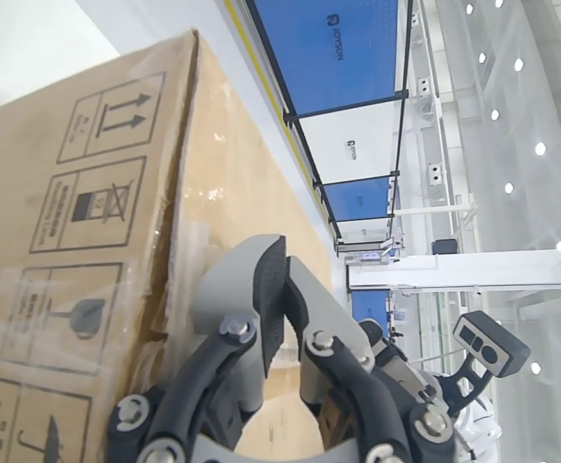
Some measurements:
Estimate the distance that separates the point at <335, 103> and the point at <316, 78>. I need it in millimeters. Around 342 mm
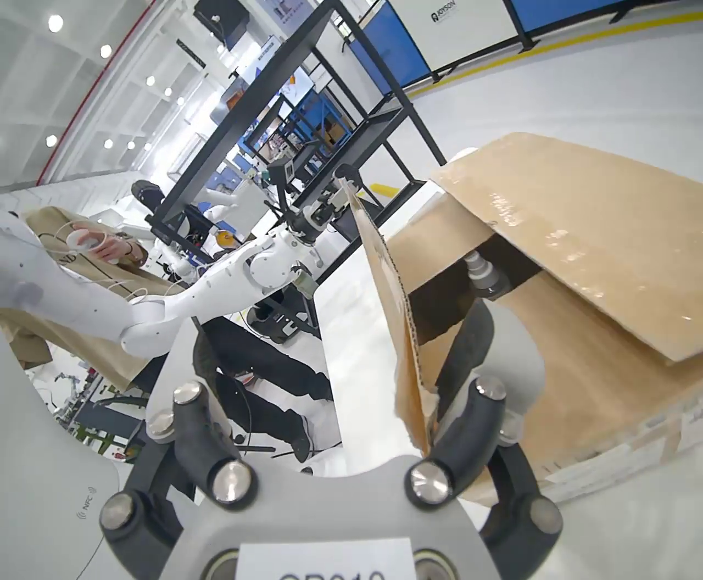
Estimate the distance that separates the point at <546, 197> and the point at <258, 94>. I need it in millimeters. Around 765 mm
